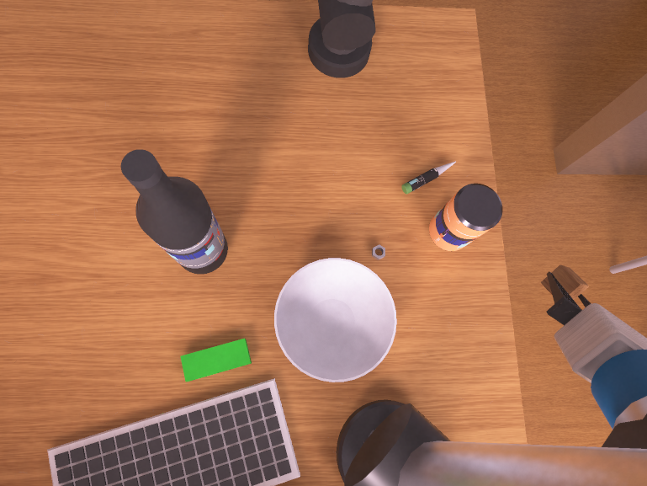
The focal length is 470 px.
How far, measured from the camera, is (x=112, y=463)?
59.8cm

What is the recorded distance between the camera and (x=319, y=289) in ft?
2.229

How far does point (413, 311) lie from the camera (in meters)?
0.692

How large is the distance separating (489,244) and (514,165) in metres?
1.231

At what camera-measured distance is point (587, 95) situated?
1.921 metres

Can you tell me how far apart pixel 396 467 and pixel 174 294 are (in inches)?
15.65

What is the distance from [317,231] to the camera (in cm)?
71.3

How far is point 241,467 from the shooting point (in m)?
0.607

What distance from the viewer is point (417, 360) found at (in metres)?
0.675

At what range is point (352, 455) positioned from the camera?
1.981 ft

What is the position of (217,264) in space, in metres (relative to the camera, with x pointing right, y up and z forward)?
(-0.151, -0.030, 0.669)

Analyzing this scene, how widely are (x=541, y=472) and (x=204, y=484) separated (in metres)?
0.483

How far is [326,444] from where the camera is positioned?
2.091 ft

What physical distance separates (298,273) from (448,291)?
0.777ft

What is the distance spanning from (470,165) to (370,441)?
46.6 centimetres

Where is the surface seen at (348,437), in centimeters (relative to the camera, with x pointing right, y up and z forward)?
(3.3, -25.5, 60.9)

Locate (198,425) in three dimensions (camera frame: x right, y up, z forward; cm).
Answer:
(-16.4, -24.1, 61.6)

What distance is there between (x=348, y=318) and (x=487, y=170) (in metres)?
0.335
